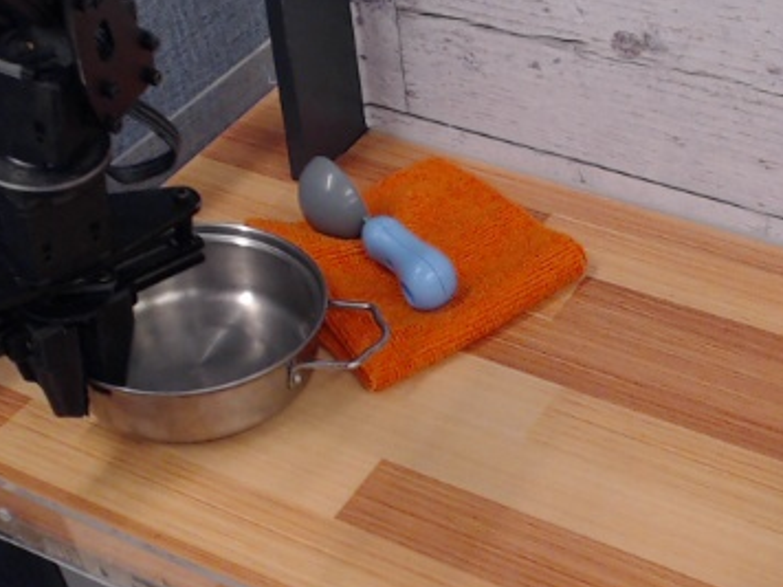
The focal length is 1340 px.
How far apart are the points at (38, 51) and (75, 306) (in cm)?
10.0
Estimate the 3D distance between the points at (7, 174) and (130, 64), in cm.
4.7
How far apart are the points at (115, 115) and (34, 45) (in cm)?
2.9
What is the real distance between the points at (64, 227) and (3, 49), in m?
0.061
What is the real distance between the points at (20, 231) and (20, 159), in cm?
2.4
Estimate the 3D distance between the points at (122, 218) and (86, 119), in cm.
6.0
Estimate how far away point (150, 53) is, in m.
0.394
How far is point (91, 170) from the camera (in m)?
0.385
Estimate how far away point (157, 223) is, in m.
0.439
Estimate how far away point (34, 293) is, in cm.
41.2
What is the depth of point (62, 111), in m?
0.367
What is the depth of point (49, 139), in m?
0.374
